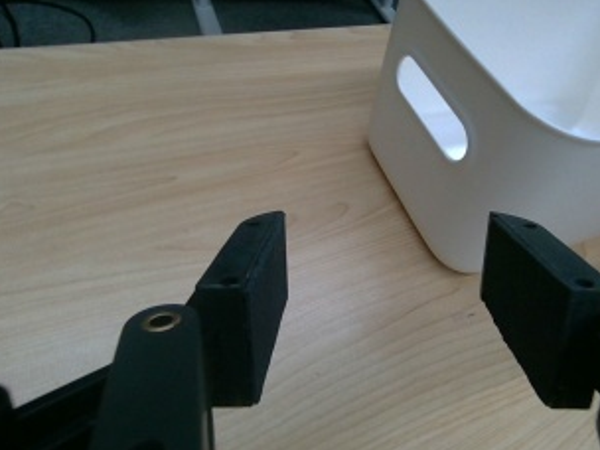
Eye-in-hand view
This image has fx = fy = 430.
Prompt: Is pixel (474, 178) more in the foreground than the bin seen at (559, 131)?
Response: no

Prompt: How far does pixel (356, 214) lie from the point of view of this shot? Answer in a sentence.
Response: Relative to the camera, pixel (356, 214) sits at a depth of 33.0 centimeters.

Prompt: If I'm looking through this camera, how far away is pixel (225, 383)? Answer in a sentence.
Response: In this image, the depth of pixel (225, 383) is roughly 8.0 centimeters.

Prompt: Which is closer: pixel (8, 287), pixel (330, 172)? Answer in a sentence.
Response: Of pixel (8, 287) and pixel (330, 172), the camera is closer to pixel (8, 287).

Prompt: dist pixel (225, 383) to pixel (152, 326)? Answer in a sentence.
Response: Measured point to point, pixel (225, 383) and pixel (152, 326) are 1.9 centimeters apart.

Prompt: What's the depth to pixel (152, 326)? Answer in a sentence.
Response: Seen from the camera, pixel (152, 326) lies at a depth of 7.0 centimeters.

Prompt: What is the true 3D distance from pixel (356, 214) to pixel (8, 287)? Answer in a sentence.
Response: The direct distance between pixel (356, 214) and pixel (8, 287) works out to 22.8 centimeters.

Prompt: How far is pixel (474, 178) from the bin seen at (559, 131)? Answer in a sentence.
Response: Measured in 3D, the distance from pixel (474, 178) to the bin seen at (559, 131) is 5.9 centimeters.

